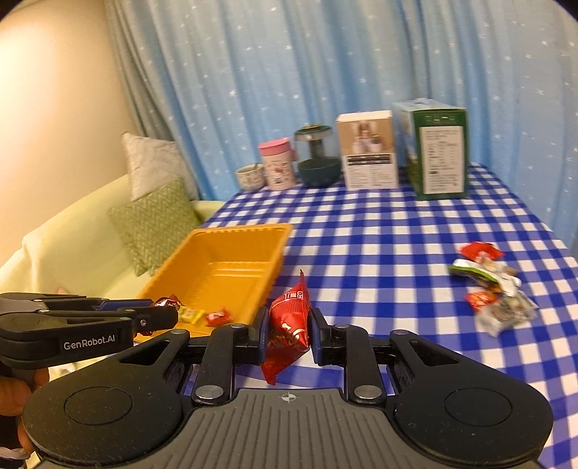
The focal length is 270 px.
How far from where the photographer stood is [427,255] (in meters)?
0.399

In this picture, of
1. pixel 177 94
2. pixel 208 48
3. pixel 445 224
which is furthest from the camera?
pixel 177 94

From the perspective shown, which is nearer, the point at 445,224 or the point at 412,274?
the point at 412,274

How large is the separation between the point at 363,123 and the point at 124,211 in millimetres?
1094

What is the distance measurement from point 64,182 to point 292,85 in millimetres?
1258

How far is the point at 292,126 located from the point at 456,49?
2.190 ft

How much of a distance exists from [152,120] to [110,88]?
384mm

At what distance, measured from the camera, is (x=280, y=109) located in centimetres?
94.5

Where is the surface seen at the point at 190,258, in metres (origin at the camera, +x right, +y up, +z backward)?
(-0.183, -0.017, -0.485)

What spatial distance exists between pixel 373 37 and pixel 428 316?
73.6cm

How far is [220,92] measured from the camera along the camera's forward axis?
1009mm

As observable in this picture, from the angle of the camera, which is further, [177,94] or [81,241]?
[177,94]

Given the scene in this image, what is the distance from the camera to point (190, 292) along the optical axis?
46.2 cm

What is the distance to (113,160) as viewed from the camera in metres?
1.297

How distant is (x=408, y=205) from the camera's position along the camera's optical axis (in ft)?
1.777

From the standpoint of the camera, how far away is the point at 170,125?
1282 millimetres

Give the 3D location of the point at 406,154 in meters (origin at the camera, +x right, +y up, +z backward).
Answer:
(0.283, 0.228, -0.573)

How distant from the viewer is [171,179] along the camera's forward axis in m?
1.280

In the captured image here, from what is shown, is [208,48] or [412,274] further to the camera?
[208,48]

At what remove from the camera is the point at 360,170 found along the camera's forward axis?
629 mm

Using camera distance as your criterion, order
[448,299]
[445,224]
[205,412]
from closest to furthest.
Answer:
[205,412] < [448,299] < [445,224]

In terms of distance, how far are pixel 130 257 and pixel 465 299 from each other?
1.393m

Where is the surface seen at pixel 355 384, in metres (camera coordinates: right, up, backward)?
(0.017, -0.034, -0.061)
